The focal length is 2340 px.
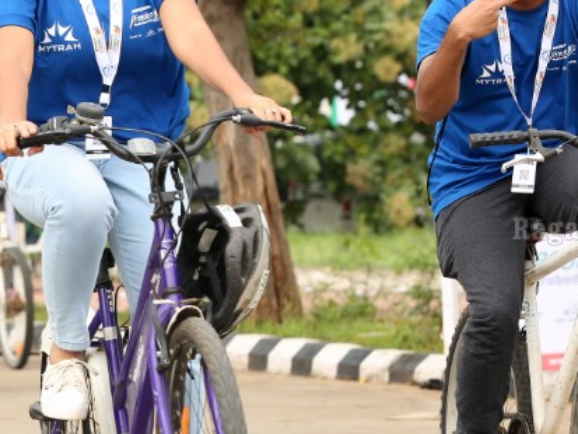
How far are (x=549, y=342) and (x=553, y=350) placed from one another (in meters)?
0.10

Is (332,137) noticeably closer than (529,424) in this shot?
No

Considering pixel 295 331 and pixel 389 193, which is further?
pixel 389 193

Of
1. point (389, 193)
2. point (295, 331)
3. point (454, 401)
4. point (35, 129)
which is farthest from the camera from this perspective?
point (389, 193)

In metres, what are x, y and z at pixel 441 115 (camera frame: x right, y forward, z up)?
(0.40, 6.10, 0.26)

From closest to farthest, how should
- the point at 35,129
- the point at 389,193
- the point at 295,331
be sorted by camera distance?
the point at 35,129
the point at 295,331
the point at 389,193

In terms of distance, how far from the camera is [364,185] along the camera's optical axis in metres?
30.8

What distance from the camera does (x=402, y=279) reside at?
57.9 ft

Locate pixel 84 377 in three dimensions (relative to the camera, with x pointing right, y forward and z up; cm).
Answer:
(-50, 571, -39)

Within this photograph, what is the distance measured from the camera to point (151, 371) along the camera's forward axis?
5351 millimetres

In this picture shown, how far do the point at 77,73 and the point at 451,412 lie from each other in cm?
149

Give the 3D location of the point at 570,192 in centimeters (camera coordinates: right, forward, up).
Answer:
(72, 607, 6)

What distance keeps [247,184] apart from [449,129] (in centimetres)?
919

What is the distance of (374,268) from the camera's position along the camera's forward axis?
19891 millimetres

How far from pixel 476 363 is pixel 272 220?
30.3ft

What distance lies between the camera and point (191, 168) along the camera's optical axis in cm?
546

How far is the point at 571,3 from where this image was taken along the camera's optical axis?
6.18 m

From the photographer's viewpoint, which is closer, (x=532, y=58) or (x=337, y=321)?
(x=532, y=58)

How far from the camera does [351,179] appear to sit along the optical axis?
101 feet

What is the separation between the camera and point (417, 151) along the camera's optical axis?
30.4m

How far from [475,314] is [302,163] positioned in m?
25.0

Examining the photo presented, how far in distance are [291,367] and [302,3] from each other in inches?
645

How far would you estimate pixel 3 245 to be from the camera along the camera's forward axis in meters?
13.9
